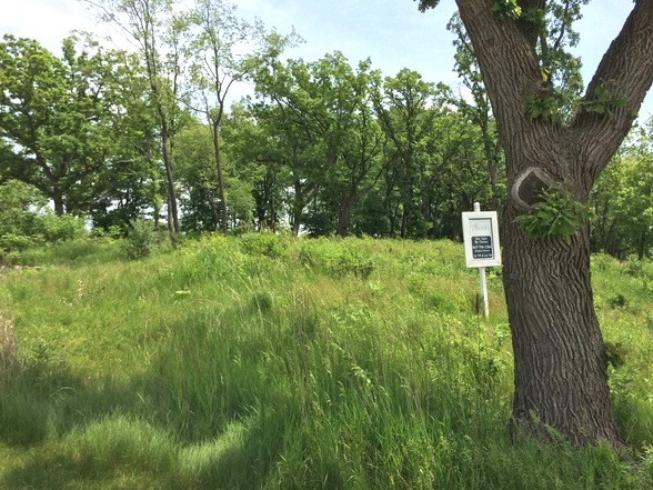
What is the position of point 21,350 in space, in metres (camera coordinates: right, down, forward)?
(-3.60, 1.24, 5.90)

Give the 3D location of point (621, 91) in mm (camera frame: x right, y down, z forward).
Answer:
(2099, -1091, 3450)

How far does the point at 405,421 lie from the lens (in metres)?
3.45

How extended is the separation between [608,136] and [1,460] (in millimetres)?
5074

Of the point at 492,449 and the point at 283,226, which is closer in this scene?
the point at 492,449

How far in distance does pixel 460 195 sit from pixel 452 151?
595 centimetres

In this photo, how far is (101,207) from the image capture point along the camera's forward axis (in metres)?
44.2

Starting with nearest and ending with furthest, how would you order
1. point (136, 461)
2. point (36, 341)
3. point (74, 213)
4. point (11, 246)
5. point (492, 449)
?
1. point (492, 449)
2. point (136, 461)
3. point (36, 341)
4. point (11, 246)
5. point (74, 213)

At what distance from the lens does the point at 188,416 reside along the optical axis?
173 inches

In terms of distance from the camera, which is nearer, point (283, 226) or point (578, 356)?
point (578, 356)

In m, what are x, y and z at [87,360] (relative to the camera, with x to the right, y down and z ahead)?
(-2.97, 1.43, 6.19)

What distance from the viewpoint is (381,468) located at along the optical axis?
320 cm

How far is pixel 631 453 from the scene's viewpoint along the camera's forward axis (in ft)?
11.0

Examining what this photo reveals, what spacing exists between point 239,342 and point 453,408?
2577mm

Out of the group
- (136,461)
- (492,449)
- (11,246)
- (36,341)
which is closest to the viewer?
(492,449)

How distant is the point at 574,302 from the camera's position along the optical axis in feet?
11.3

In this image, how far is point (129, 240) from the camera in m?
16.2

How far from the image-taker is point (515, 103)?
3573 mm

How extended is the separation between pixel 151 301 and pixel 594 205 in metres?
7.18

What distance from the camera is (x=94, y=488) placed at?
334 cm

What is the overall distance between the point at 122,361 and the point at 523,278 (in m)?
4.76

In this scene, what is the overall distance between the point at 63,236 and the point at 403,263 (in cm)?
1482

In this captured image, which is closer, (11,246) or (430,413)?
(430,413)
